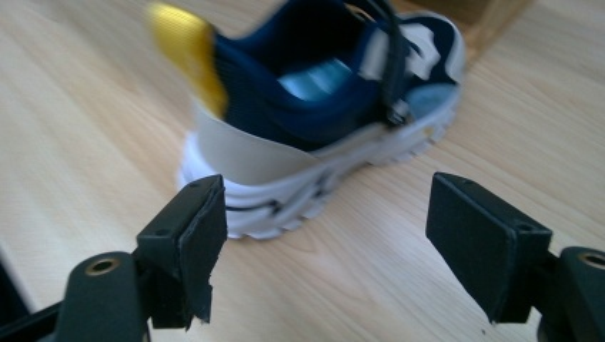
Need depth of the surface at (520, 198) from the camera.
About 198 mm.
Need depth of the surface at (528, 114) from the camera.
About 239 mm.
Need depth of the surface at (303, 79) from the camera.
About 164 mm.
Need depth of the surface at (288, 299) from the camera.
About 165 mm.
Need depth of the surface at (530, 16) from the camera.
About 315 mm.
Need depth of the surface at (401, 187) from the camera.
About 204 mm.
